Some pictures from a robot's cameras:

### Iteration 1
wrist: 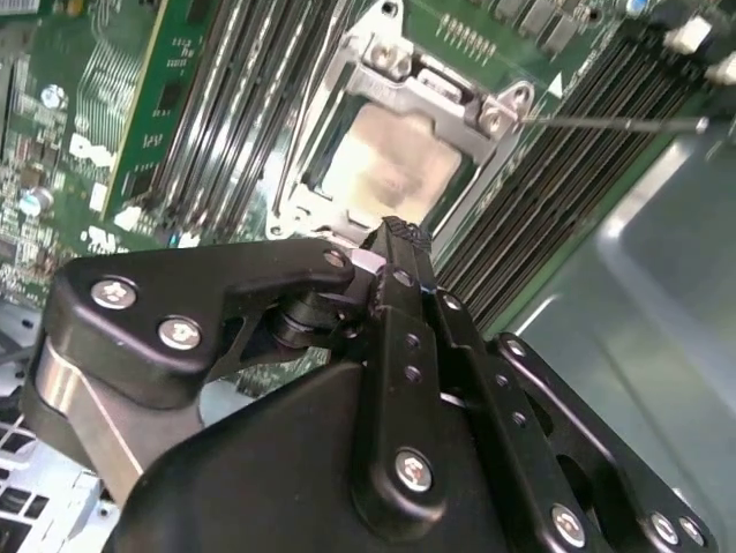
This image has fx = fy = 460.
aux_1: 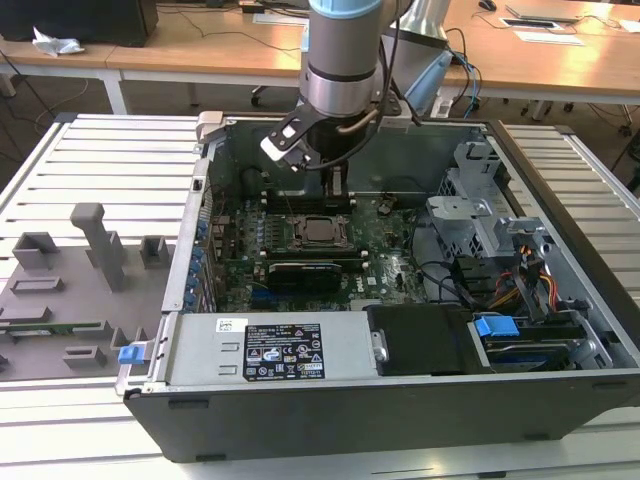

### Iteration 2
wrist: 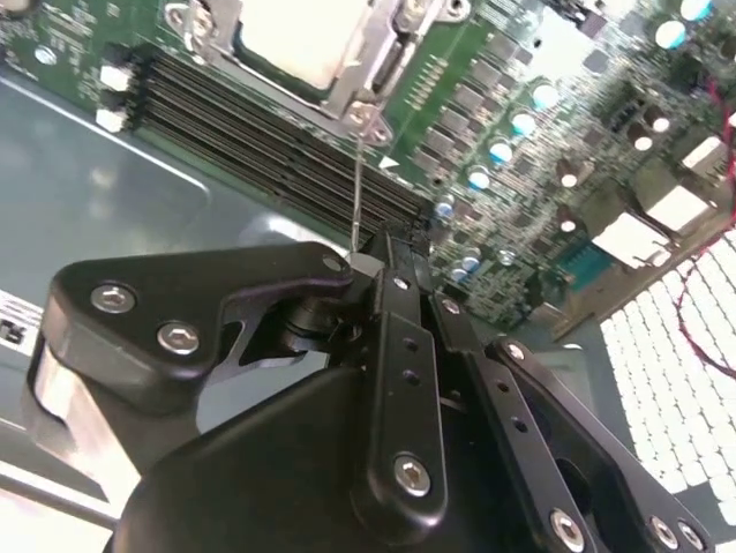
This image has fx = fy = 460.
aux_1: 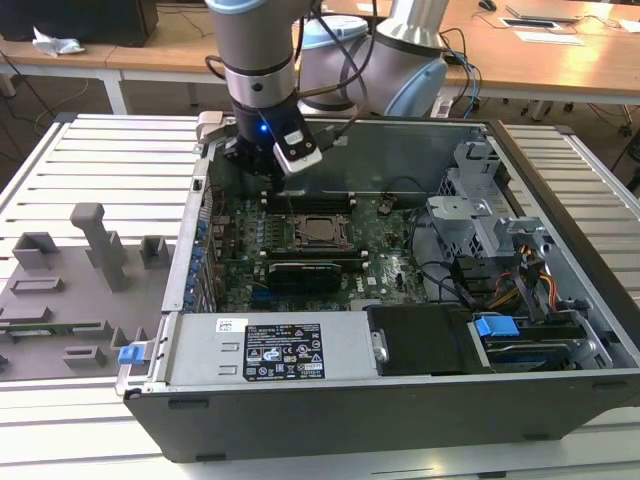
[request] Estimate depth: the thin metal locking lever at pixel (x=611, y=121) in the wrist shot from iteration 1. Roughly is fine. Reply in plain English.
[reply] Estimated at 17 cm.

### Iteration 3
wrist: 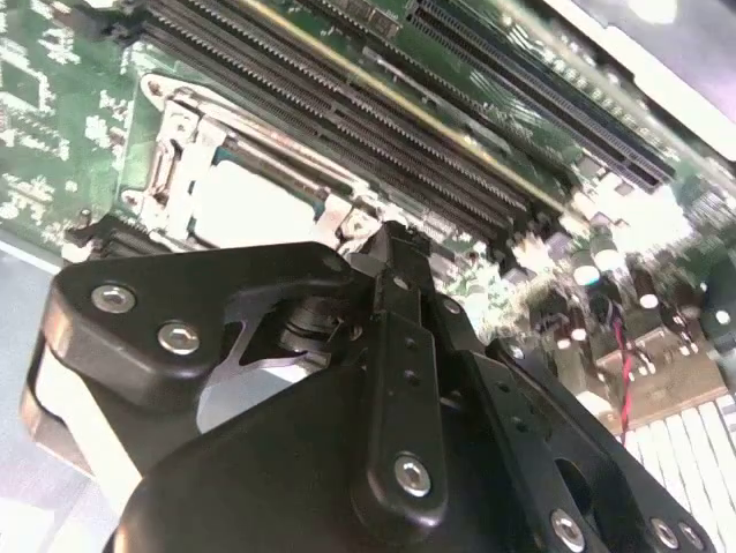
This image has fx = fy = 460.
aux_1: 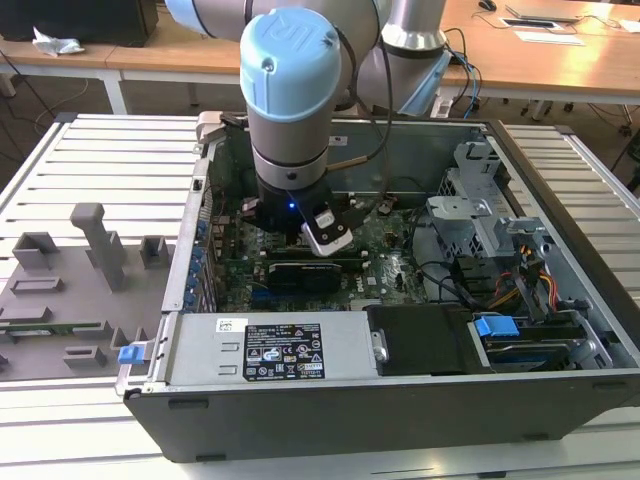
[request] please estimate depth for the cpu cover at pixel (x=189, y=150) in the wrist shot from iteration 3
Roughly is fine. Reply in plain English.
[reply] 16 cm.
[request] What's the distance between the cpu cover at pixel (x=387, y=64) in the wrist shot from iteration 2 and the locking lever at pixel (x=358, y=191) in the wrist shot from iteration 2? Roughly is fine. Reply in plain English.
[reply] 6 cm
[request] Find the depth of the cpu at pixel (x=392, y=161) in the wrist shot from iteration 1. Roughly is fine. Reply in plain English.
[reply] Its depth is about 17 cm.
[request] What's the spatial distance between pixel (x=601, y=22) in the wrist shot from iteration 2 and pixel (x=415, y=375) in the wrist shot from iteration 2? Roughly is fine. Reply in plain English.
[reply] Around 13 cm.
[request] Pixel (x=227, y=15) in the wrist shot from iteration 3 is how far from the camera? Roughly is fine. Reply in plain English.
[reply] Maybe 13 cm.
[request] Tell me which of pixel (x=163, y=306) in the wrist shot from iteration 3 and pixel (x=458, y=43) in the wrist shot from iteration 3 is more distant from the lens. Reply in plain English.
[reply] Pixel (x=458, y=43) in the wrist shot from iteration 3 lies farther out.
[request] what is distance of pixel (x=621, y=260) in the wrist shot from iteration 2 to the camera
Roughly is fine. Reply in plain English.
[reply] Estimated at 18 cm.
